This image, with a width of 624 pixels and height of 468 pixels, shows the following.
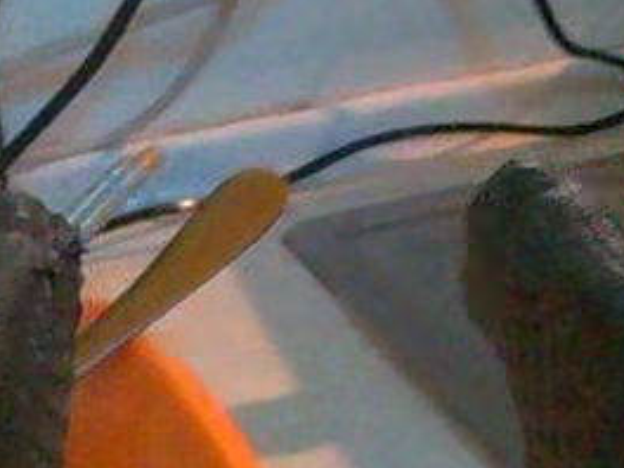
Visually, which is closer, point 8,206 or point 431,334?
point 8,206

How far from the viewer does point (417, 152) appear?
49.5cm

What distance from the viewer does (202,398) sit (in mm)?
164

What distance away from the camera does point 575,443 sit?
0.265 ft

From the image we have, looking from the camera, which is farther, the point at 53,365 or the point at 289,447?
the point at 289,447

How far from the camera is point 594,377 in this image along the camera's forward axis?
0.08m

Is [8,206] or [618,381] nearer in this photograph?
[618,381]

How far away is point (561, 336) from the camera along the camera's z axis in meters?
0.08

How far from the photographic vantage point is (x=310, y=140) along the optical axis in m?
0.48

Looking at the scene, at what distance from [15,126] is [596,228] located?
37.0 cm

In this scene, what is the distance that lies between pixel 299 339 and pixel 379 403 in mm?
51

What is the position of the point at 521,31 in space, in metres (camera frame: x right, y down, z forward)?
(0.106, -0.103, 0.496)

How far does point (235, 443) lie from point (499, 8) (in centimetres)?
38.2

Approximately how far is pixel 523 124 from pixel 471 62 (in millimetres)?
44

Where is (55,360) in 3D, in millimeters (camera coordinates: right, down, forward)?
(-22, 11, 83)

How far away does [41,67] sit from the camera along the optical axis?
418 millimetres

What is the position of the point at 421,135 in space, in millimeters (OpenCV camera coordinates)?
(55, -50, 497)

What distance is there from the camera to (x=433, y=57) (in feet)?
1.60

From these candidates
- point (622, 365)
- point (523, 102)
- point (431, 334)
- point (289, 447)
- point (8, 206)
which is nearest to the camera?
point (622, 365)

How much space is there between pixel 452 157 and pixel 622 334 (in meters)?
0.42

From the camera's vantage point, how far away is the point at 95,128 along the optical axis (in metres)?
0.45

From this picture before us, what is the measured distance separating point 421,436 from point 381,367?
4.2cm

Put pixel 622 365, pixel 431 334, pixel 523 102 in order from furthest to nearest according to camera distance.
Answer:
pixel 523 102 → pixel 431 334 → pixel 622 365
